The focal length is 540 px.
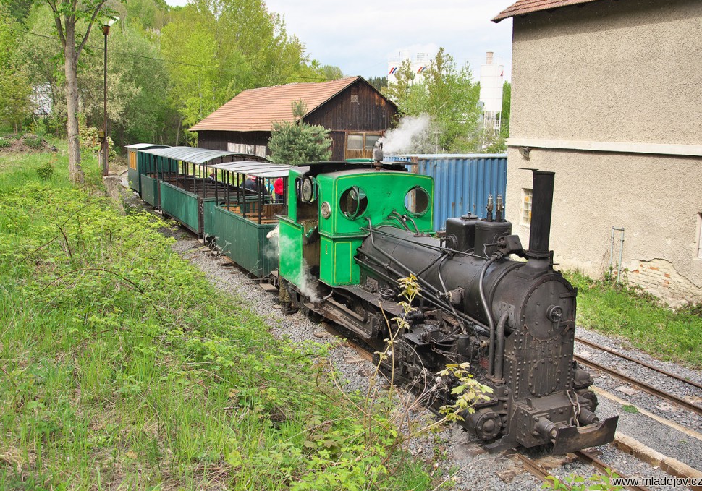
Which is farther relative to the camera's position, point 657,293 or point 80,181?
point 80,181

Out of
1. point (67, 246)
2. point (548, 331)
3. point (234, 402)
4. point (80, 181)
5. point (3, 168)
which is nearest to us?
point (234, 402)

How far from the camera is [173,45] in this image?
1811 inches

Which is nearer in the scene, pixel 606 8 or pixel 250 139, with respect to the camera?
pixel 606 8

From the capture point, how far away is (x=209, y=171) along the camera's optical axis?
18435 millimetres

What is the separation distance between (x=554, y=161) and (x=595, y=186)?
126 cm

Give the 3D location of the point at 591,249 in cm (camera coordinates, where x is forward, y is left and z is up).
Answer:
(1150, -509, -7)

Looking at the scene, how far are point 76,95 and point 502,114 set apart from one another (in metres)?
61.3

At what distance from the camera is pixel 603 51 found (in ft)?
36.1

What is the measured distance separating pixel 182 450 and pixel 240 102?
3238cm

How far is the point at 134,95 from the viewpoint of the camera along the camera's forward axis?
123 ft

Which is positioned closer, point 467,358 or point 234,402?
point 234,402

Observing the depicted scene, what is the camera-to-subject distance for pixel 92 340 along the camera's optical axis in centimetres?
485

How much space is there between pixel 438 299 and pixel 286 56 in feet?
150

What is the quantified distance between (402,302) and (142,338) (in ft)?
8.02

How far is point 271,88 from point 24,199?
25.9m

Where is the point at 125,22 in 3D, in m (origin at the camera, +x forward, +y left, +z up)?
(49.88, 20.88, 20.65)

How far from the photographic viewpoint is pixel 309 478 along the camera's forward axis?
3285mm

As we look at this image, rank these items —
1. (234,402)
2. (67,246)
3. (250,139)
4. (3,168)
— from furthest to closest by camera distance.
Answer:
(250,139), (3,168), (67,246), (234,402)

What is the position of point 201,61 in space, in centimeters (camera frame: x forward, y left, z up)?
(3881, 1075, 1323)

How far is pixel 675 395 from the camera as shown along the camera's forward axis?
22.3ft

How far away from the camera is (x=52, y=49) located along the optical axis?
116 feet

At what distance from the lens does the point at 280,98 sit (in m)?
30.0
